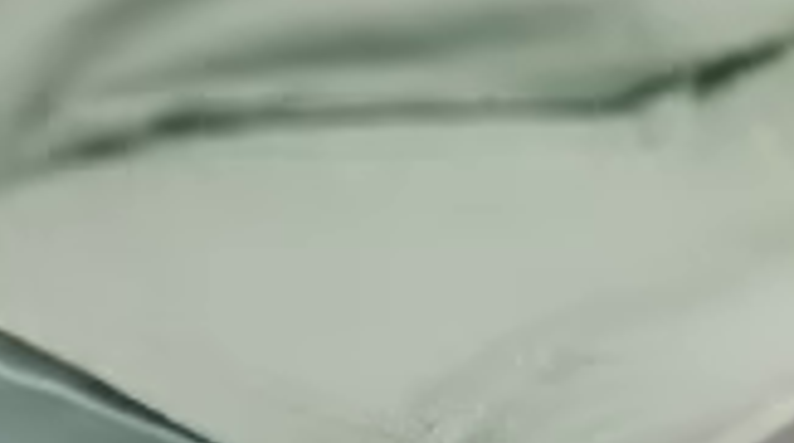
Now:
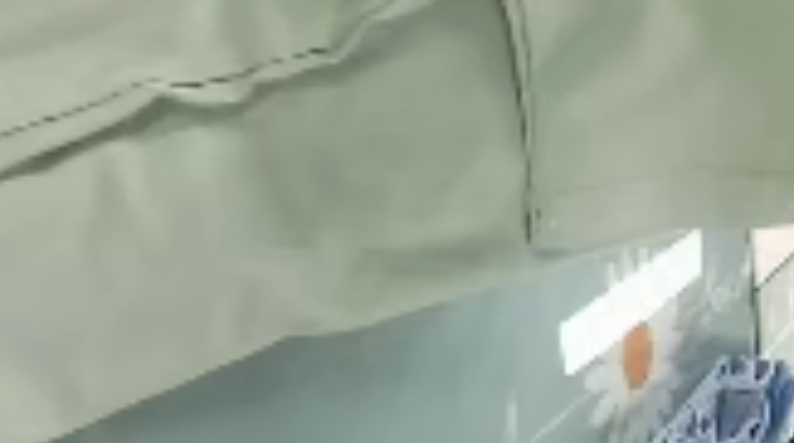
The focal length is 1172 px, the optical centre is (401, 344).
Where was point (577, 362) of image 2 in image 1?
out of view
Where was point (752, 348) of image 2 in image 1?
out of view
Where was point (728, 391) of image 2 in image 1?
out of view
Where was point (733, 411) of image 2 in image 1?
out of view
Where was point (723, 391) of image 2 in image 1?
out of view
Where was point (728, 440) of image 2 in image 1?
out of view
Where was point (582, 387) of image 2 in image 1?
out of view
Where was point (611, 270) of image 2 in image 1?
out of view
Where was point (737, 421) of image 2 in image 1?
out of view
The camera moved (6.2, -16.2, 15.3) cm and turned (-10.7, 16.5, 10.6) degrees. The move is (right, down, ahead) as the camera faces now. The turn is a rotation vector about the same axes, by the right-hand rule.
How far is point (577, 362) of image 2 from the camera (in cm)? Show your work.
In image 1: out of view, so can't triangulate
Depth ≈ 57.1 cm
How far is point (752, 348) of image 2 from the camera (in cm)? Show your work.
In image 1: out of view, so can't triangulate
Depth ≈ 77.2 cm
